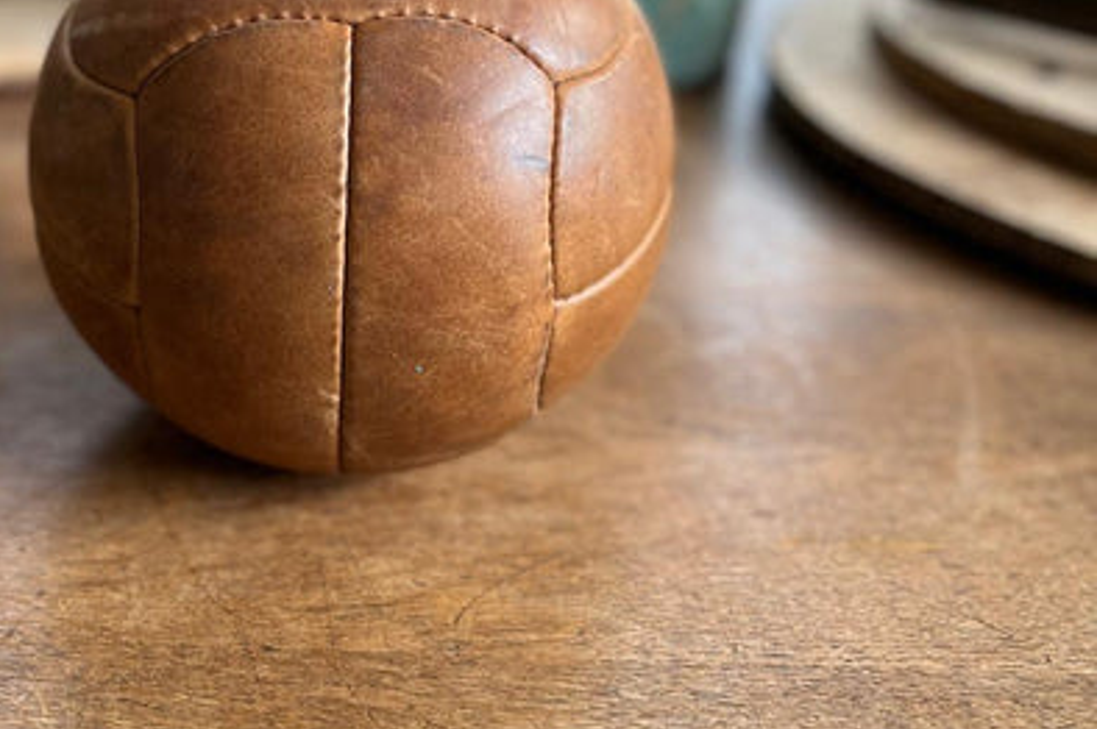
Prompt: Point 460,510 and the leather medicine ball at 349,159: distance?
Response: Roughly 15.6 centimeters.

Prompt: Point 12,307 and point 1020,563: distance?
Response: Roughly 42.0 centimeters.

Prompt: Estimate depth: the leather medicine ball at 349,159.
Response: Roughly 78.9 centimeters.

